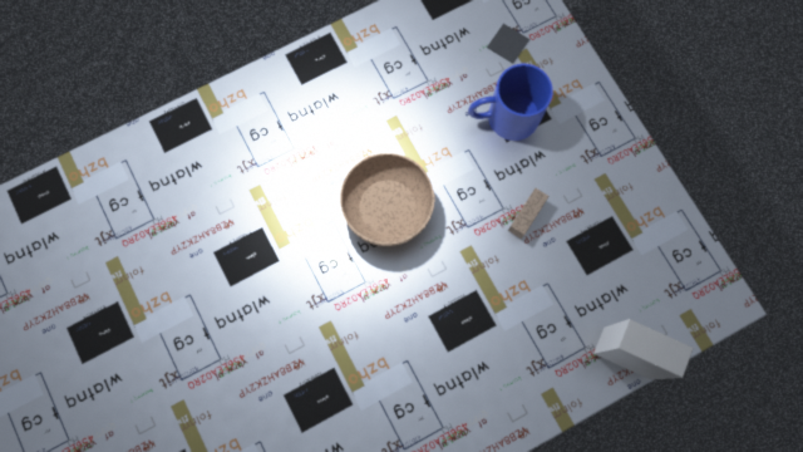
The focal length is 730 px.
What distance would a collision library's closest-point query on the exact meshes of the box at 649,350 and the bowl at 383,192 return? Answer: 290 millimetres
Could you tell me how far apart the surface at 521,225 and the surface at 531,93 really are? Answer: 208 millimetres
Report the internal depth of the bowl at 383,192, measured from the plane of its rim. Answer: 54 millimetres
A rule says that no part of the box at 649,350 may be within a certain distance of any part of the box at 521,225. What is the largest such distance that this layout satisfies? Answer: 172 millimetres
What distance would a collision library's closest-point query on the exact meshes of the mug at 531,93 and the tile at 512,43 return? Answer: 47 millimetres
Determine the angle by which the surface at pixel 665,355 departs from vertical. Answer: 90 degrees
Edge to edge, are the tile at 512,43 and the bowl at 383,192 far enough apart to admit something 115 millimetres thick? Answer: yes
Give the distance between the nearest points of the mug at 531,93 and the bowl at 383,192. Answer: 109 millimetres
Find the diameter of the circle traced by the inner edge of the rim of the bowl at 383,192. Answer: 127 millimetres
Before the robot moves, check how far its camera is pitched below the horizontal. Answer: 77 degrees
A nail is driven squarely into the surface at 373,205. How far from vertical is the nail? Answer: 0 degrees
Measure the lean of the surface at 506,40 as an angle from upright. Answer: 90 degrees
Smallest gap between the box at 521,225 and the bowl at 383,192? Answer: 115 millimetres
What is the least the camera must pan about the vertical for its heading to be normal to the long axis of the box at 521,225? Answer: 57 degrees
